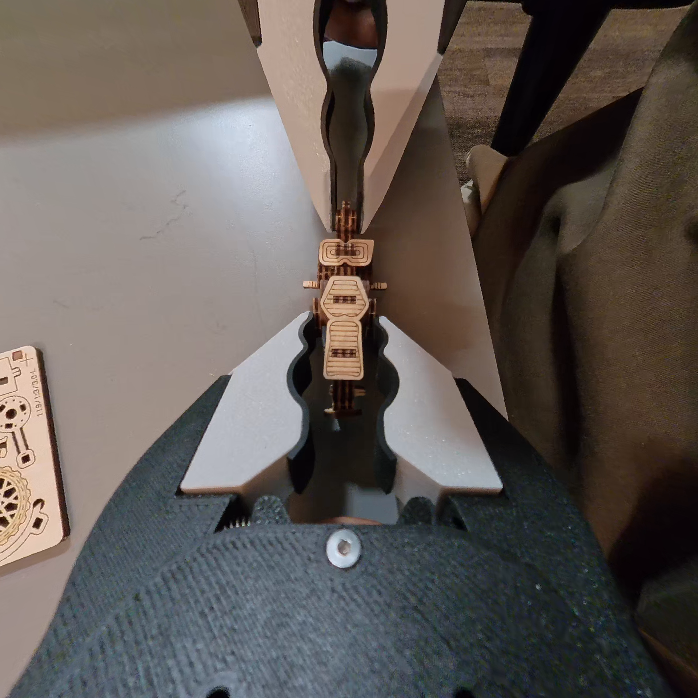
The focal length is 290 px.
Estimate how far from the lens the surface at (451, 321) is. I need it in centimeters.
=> About 15.9 cm
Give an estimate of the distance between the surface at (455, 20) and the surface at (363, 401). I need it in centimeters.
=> About 14.6 cm
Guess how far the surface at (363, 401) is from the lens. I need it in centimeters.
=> About 14.7 cm
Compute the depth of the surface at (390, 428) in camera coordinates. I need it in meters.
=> About 0.077 m
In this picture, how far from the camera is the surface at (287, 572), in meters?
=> About 0.047 m
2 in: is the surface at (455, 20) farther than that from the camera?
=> Yes
